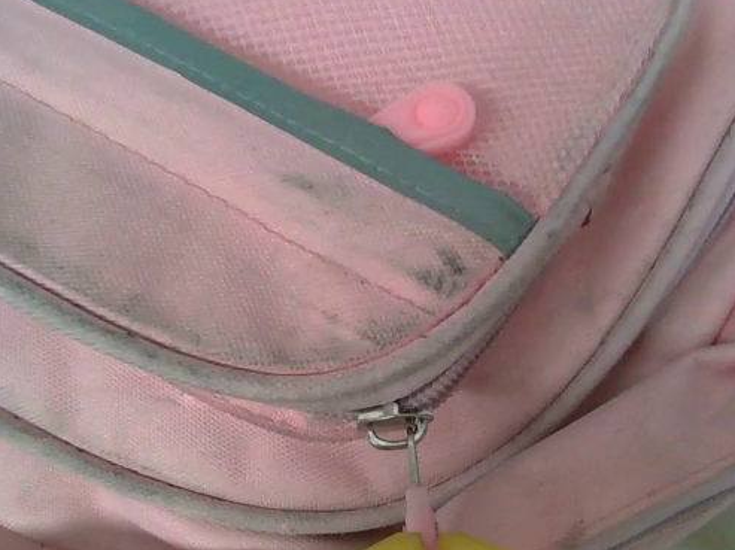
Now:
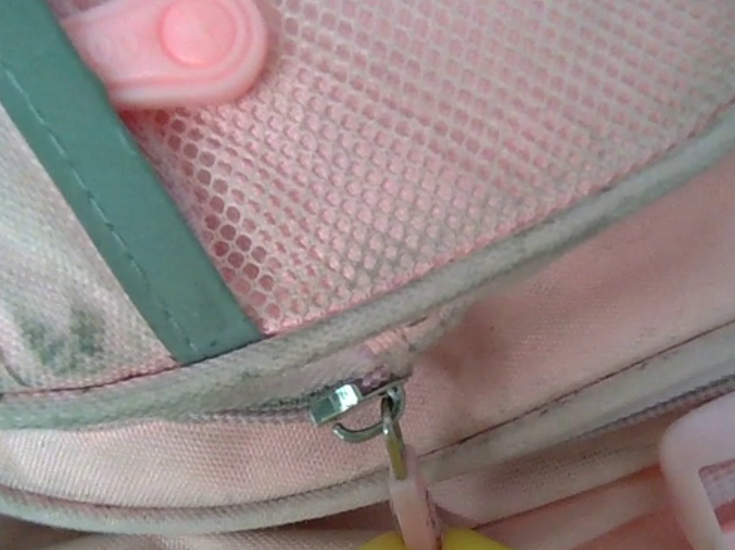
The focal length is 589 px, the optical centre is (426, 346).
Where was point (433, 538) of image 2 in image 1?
on the gripper
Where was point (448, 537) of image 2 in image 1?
on the gripper
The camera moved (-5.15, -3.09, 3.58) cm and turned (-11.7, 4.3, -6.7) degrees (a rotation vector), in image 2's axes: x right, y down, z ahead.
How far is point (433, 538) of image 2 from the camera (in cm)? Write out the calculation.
In image 1: it moves with the camera, so can't triangulate
Estimated depth ≈ 8.4 cm
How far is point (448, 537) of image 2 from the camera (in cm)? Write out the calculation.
In image 1: it moves with the camera, so can't triangulate
Estimated depth ≈ 8.8 cm
